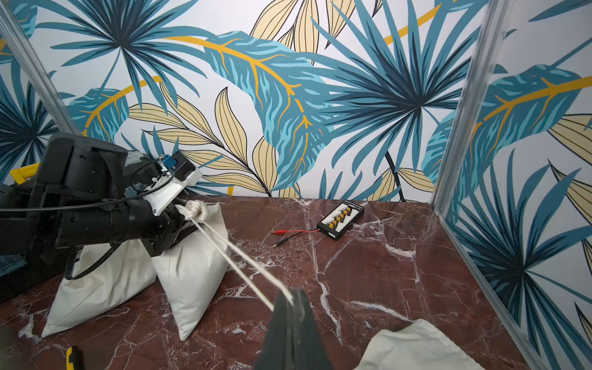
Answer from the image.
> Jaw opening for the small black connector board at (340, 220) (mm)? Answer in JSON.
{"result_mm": 69}
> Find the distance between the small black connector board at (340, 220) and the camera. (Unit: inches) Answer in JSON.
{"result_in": 23.0}
